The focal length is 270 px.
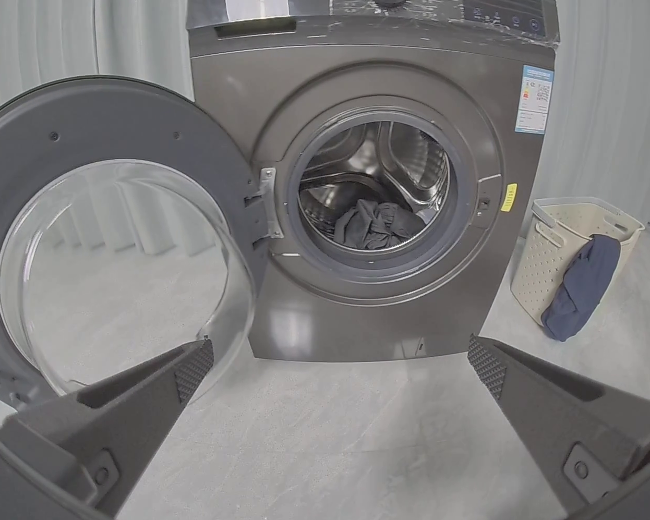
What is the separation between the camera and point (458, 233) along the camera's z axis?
1.545 feet

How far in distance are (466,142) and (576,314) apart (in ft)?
1.939

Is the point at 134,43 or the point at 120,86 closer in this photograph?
the point at 120,86

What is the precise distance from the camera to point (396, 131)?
0.620m

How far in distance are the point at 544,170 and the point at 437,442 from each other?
3.548ft

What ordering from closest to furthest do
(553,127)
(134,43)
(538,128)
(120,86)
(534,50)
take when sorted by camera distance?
(120,86) → (534,50) → (538,128) → (134,43) → (553,127)

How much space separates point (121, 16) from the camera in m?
0.564

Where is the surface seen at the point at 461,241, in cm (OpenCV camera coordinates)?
(25.9, -2.9, 48.2)

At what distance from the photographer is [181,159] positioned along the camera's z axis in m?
0.275

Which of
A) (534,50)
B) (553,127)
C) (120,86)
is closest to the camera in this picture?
(120,86)

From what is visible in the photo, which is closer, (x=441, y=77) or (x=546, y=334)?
(x=441, y=77)

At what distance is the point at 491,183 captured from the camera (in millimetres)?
409

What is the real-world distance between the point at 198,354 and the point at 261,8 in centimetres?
39.6

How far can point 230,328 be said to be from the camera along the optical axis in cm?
34.6

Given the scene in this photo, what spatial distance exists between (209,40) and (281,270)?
41.3 cm

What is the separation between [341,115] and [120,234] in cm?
116.4

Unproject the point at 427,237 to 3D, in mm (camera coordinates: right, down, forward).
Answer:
(206, -42, 525)

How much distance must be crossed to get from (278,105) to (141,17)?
838 mm

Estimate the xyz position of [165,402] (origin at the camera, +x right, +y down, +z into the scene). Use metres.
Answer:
(-0.050, 0.047, 0.077)

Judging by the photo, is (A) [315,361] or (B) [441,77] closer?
(B) [441,77]

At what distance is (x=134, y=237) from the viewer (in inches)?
40.86

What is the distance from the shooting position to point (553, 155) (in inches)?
33.06

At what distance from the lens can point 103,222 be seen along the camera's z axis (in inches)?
39.44
